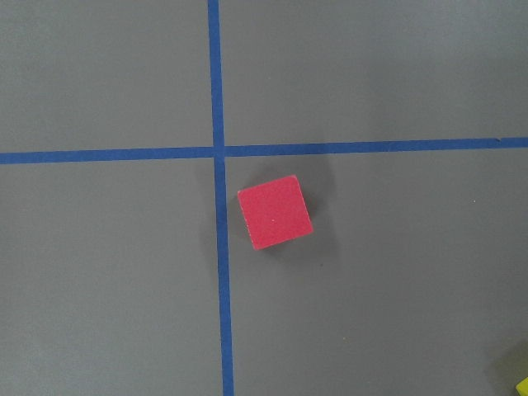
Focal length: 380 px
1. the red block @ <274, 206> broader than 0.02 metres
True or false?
true
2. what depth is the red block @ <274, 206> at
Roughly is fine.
0.30 metres
